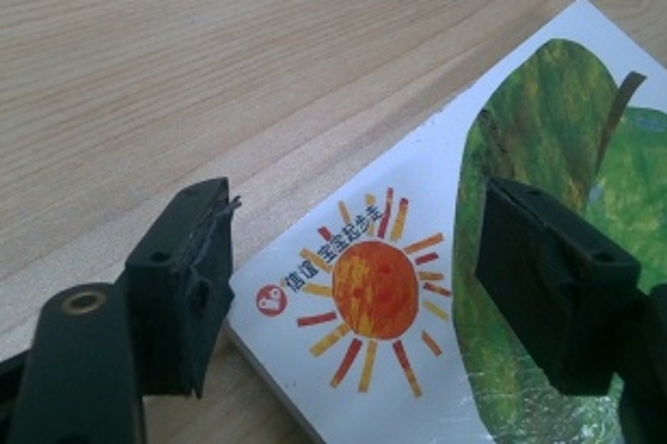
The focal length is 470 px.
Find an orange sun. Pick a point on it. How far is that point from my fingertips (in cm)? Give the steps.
Where the fingertips would meet: at (349, 212), depth ~ 11.2 cm
Orange sun: at (378, 287), depth ~ 10.3 cm
Ahead = object depth - fingertip depth = 10.3 - 11.2 = -0.9 cm
Right of the fingertips ~ 0.6 cm
Down from the fingertips ~ 1.6 cm
Total distance = sqrt(ahead**2 + right**2 + down**2) = sqrt((-0.9)**2 + 0.6**2 + 1.6**2) = 1.9 cm
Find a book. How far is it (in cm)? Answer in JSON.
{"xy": [372, 330], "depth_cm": 9.8}
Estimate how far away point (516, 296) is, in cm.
8.4
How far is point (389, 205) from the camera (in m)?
0.117
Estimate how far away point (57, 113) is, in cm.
12.8
